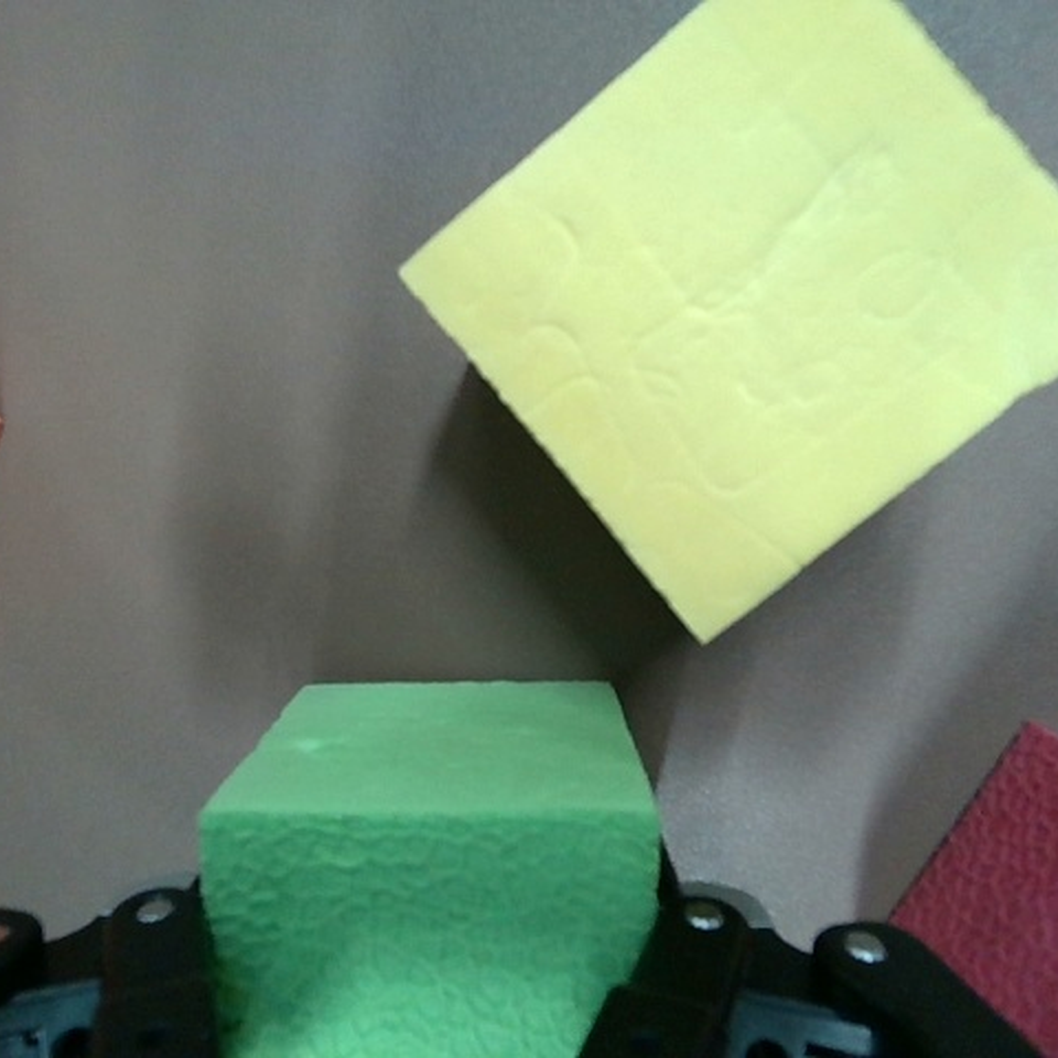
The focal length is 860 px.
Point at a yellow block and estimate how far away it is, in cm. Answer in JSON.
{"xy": [790, 309], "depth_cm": 10.0}
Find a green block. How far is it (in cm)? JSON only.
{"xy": [424, 851], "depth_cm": 11.2}
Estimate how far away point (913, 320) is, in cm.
9.8
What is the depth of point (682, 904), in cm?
12.0
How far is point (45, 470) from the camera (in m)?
0.181
